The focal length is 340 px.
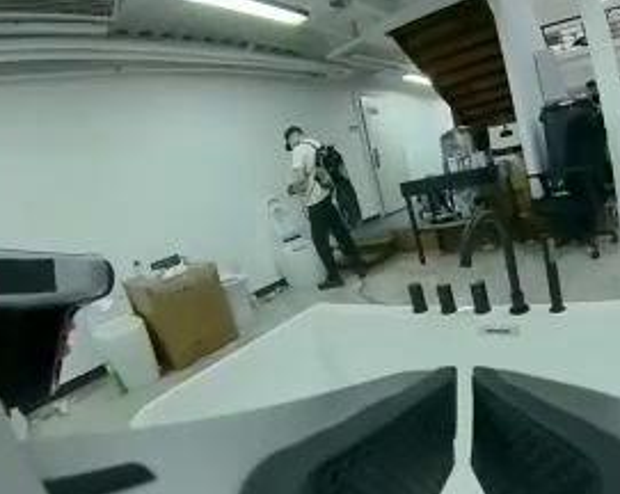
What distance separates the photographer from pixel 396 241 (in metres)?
4.204

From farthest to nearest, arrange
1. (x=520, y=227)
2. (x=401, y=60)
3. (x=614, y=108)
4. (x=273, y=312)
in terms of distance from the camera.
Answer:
(x=401, y=60)
(x=273, y=312)
(x=520, y=227)
(x=614, y=108)

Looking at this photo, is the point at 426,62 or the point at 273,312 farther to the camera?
the point at 426,62

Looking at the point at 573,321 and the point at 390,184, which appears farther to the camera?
the point at 390,184

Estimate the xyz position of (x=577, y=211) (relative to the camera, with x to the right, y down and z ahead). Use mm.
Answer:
(2005, -232, 2096)

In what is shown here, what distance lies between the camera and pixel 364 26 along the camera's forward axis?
3.765 metres

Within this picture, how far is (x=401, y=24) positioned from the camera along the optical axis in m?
3.428

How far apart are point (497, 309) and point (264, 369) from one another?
0.770 meters

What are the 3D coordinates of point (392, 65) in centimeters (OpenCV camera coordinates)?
(107.7, -274.7, 475.9)

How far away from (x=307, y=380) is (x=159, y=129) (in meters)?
3.164

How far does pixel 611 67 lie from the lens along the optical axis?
1.858 m

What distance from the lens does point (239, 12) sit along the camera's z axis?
3.318m

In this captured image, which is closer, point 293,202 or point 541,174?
point 541,174

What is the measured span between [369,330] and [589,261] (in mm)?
2041

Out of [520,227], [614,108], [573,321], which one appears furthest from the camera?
[520,227]

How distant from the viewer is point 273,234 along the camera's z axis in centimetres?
429.7

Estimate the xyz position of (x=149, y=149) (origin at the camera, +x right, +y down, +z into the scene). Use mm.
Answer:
(-1598, -880, 3490)

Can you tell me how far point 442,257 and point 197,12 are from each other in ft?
11.553

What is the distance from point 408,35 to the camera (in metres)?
3.834

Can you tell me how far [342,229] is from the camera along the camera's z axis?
3.787 meters

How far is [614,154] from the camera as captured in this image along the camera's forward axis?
205.7 centimetres

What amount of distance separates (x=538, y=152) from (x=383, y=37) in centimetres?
249.0

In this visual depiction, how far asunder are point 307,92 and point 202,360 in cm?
359.1
